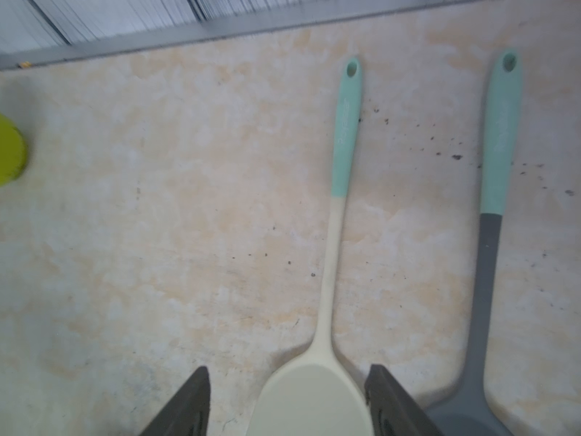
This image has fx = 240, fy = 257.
Input: What is the direct line distance between pixel (222,193) and pixel (395,372)? Report lengths in mm. Just the number.
Output: 208
Input: depth of pixel (319,189)
Report lengths in mm. Just the number.
Output: 212
Input: What's the distance to pixel (395,372) from the camera position? Report lengths in mm. Just the number.
Output: 176
Input: Pixel (203,190) — depth? Report lengths in mm. Just the number.
Output: 253
Input: How far is pixel (343,67) from me, looking through this camera? Report lengths in mm. Just the number.
Output: 219
Input: Which has the larger depth value, pixel (109,19) or pixel (222,193)?
Output: pixel (109,19)
